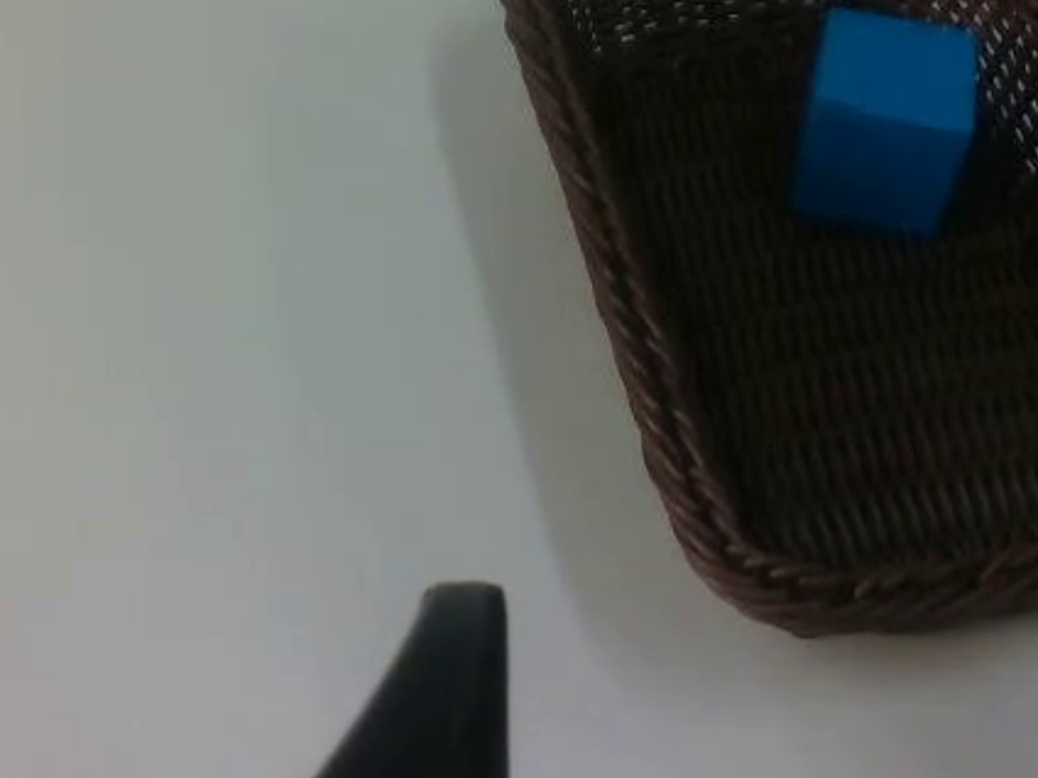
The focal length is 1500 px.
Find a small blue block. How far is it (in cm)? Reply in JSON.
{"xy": [889, 111], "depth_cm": 47.4}
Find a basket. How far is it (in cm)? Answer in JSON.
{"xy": [1022, 409], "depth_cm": 47.0}
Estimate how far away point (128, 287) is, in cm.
52.2
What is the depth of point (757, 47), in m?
0.578
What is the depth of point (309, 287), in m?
0.520
